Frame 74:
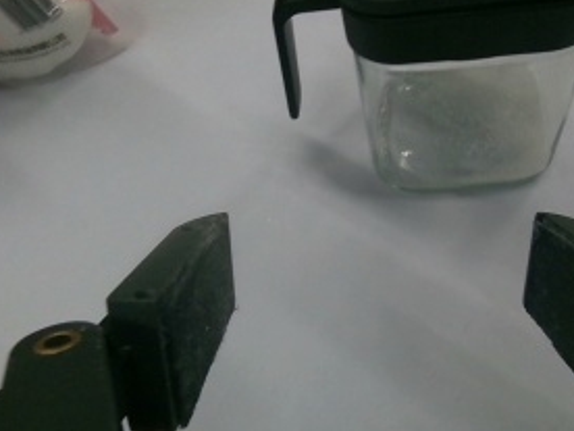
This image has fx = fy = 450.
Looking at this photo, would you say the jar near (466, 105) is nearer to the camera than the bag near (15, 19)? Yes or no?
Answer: Yes.
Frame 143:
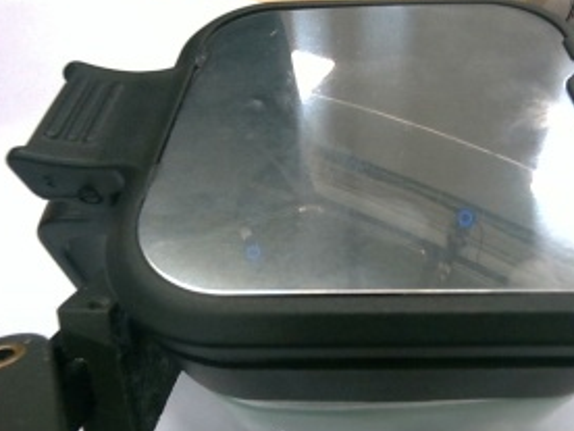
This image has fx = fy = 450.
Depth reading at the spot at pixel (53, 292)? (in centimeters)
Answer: From the lens, the spot at pixel (53, 292) is about 16.6 centimetres away.
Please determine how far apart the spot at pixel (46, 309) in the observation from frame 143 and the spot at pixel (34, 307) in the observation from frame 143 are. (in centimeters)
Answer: From the spot at pixel (46, 309) in the observation from frame 143 to the spot at pixel (34, 307) in the observation from frame 143 it is 0.5 centimetres.
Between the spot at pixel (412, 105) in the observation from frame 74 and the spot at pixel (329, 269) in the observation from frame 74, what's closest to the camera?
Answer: Comparing the spot at pixel (412, 105) in the observation from frame 74 with the spot at pixel (329, 269) in the observation from frame 74, the nearer to the camera is the spot at pixel (412, 105) in the observation from frame 74.
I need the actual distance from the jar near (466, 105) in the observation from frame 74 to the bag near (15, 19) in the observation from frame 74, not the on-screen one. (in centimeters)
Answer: A string stretched from the jar near (466, 105) in the observation from frame 74 to the bag near (15, 19) in the observation from frame 74 would measure 23.3 centimetres.
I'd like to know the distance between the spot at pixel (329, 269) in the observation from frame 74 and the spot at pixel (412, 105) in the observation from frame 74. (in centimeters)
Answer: A string stretched from the spot at pixel (329, 269) in the observation from frame 74 to the spot at pixel (412, 105) in the observation from frame 74 would measure 6.9 centimetres.
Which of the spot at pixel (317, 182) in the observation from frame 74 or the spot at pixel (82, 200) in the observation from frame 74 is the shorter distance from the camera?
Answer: When the spot at pixel (317, 182) in the observation from frame 74 and the spot at pixel (82, 200) in the observation from frame 74 are compared by distance to the camera, the closer is the spot at pixel (317, 182) in the observation from frame 74.
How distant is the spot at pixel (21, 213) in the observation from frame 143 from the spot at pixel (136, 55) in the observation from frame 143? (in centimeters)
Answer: The spot at pixel (21, 213) in the observation from frame 143 lies at a distance from the spot at pixel (136, 55) in the observation from frame 143 of about 10.9 centimetres.
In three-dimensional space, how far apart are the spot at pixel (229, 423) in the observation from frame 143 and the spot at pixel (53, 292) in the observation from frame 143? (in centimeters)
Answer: Going straight from the spot at pixel (229, 423) in the observation from frame 143 to the spot at pixel (53, 292) in the observation from frame 143 covers 8.0 centimetres.
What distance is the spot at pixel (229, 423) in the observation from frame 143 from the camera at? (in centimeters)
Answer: The range from the camera to the spot at pixel (229, 423) in the observation from frame 143 is 13.0 centimetres.
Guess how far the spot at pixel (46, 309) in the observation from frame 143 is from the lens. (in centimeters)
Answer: The distance from the camera to the spot at pixel (46, 309) in the observation from frame 143 is 16.2 centimetres.
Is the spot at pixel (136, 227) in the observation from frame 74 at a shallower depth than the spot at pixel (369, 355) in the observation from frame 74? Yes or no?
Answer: No.
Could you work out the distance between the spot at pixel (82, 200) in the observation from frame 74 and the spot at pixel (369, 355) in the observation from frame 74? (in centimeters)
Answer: Between the spot at pixel (82, 200) in the observation from frame 74 and the spot at pixel (369, 355) in the observation from frame 74, the distance is 15.8 centimetres.
